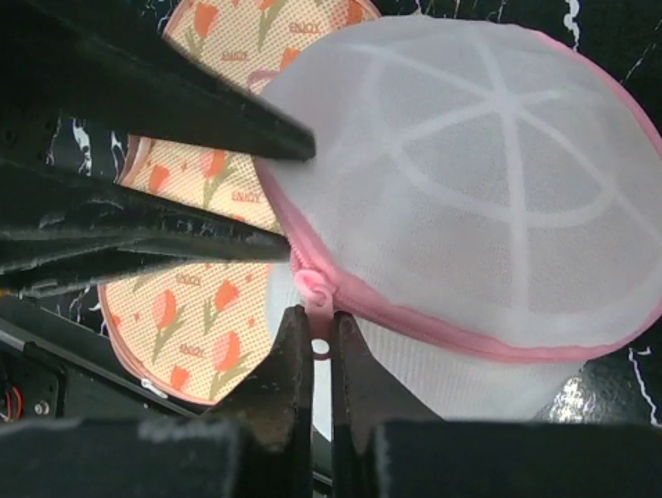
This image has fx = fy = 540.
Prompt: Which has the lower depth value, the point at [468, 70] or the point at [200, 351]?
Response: the point at [468, 70]

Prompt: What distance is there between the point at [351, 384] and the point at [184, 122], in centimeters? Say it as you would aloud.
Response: eight centimetres

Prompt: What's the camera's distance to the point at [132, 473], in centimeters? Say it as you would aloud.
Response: three centimetres

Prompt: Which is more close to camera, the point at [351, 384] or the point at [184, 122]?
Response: the point at [351, 384]

